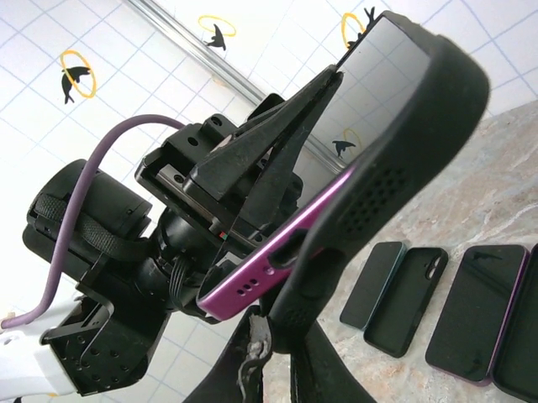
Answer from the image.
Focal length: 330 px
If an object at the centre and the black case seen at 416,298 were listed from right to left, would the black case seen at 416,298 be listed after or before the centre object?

before

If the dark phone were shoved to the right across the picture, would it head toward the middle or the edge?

the edge

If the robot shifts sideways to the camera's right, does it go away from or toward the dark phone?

toward

